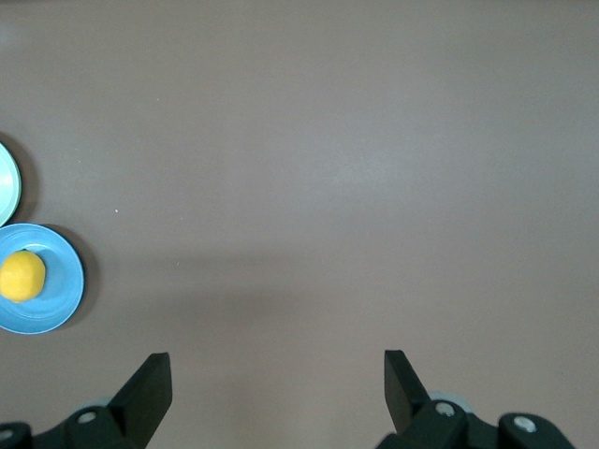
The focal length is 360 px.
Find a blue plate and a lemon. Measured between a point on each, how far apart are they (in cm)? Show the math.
Blue plate: pixel (61, 299), depth ~ 65.0 cm
Lemon: pixel (21, 275), depth ~ 59.9 cm
Difference across the image ~ 6.1 cm
Depth difference = 65.0 - 59.9 = 5.1 cm
Distance = sqrt(difference across the image**2 + depth difference**2) = sqrt(6.1**2 + 5.1**2) = 8.0 cm
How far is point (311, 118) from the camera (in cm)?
62.8
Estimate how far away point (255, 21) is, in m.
0.61
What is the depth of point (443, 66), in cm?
61.8
